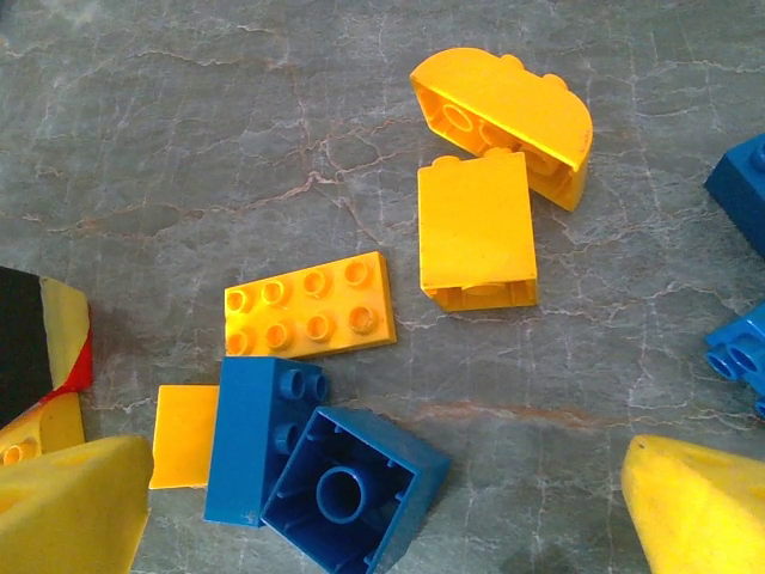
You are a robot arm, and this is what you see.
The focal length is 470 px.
Which edge of the image, right or left, should be trimmed inward to remove the studded orange brick at x=330, y=307 while keeping the smooth orange block at x=184, y=427?

right

Poking the smooth orange block at x=184, y=427 so it moves away from the image's vertical centre line: left or right side?

right

